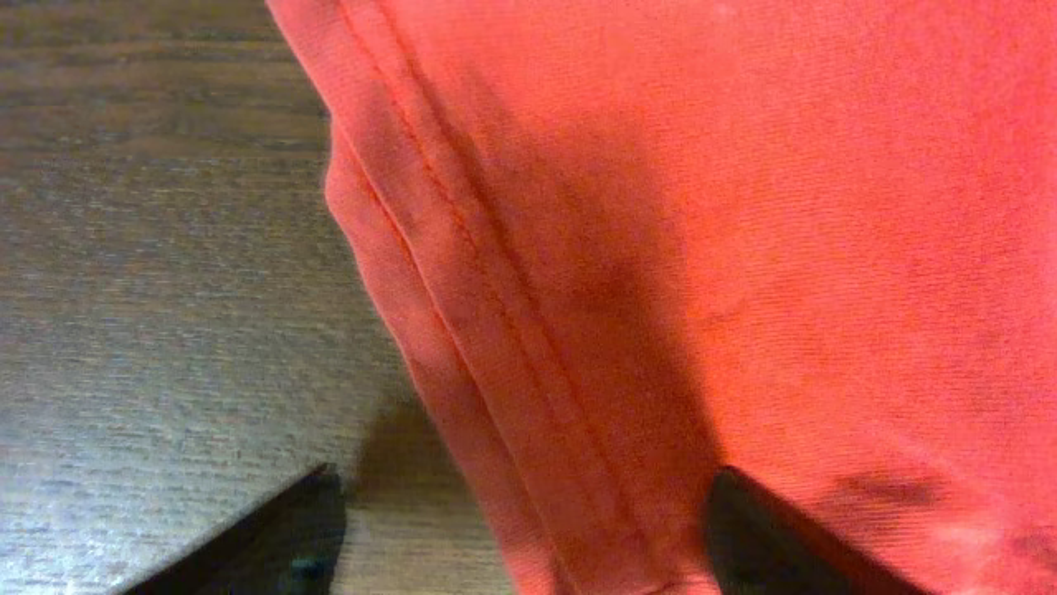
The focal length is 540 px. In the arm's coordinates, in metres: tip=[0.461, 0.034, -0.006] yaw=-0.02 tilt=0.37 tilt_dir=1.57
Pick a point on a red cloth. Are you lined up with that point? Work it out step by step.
Red cloth: pixel (696, 205)
Going straight down, the gripper lands at: (522, 483)
Offset right in the image: about 0.031 m
Offset up in the image: about 0.052 m
Image right, in the arm's axes = (cos(yaw), sin(yaw)) = (cos(-0.02), sin(-0.02)) = (1.000, -0.020)
Image up, in the arm's axes = (-sin(yaw), cos(yaw)) = (0.020, 1.000)
Move = offset right * image right + offset up * image up = 0.031 * (1.000, -0.020) + 0.052 * (0.020, 1.000) = (0.032, 0.051) m
New position = tip + move = (0.461, 0.034) + (0.032, 0.051) = (0.493, 0.085) m
Length of the move = sqrt(0.032^2 + 0.051^2) = 0.060 m
Lined up (within 0.02 m)? 0.060 >= 0.02, so no
